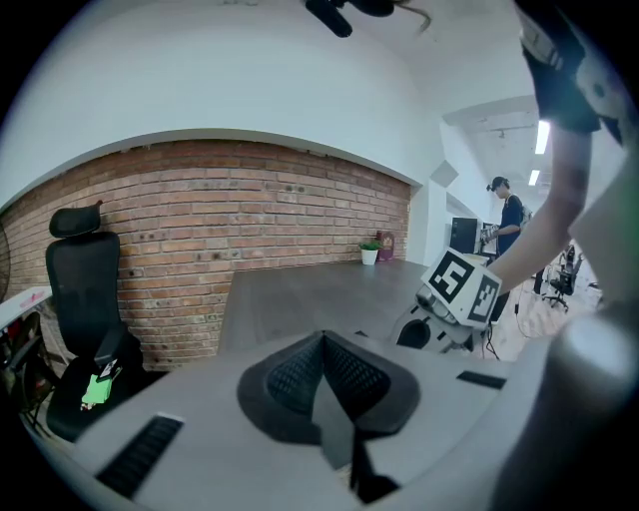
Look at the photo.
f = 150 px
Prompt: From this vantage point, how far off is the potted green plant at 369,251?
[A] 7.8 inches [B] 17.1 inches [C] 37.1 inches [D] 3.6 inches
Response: C

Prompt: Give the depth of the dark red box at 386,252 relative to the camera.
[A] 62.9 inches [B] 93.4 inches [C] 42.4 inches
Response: C

